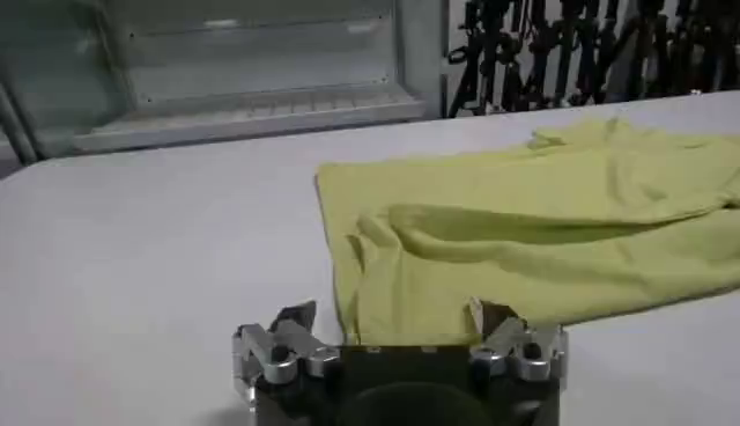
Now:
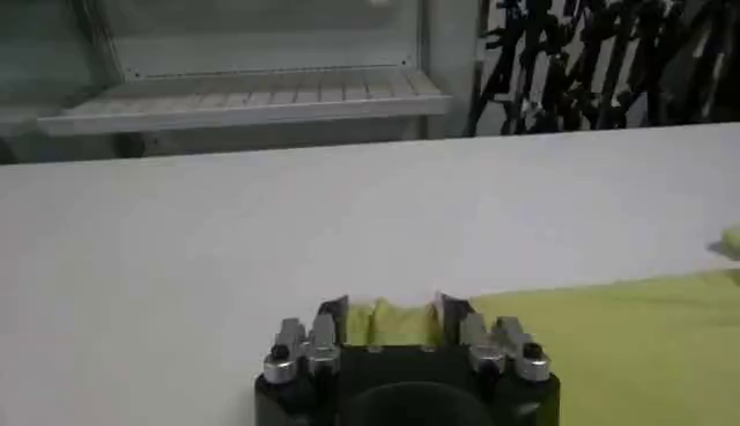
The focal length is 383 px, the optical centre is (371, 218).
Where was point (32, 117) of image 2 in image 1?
[68, 136]
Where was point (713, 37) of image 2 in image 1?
[640, 46]
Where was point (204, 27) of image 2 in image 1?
[207, 57]
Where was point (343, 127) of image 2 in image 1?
hidden
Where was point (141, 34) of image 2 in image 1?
[152, 66]
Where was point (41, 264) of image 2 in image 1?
[145, 196]
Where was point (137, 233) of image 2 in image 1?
[203, 178]
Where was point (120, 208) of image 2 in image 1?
[186, 168]
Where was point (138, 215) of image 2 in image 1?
[200, 171]
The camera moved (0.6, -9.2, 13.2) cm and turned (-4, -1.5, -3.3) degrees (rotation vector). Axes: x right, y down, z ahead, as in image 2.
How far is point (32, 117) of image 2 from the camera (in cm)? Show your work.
Match in image 1: (68, 136)
Lens distortion: small
With the camera's turn undone = (68, 136) rotated by (4, 1.5, 3.3) degrees = (84, 92)
Disparity in x = 84 - 32 = 52 px
Pixels from centre = 84 - 371 = -287 px
Depth = (focal length · move right - pixels from centre · move ahead) / disparity = (383 · 0.6 - (-287) · 13.2) / 52 = (229.8 - (-3788.4)) / 52 = 4018.2 / 52 = 77.3 cm
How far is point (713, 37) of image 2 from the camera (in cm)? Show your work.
Match in image 1: (640, 46)
Lens distortion: small
With the camera's turn undone = (640, 46) rotated by (4, 1.5, 3.3) degrees = (676, 26)
Disparity in x = 676 - 713 = -37 px
Pixels from centre = 676 - 371 = 305 px
Depth = (focal length · move right - pixels from centre · move ahead) / disparity = (383 · 0.6 - 305 · 13.2) / (-37) = (229.8 - 4026) / (-37) = -3796.2 / (-37) = 102.6 cm
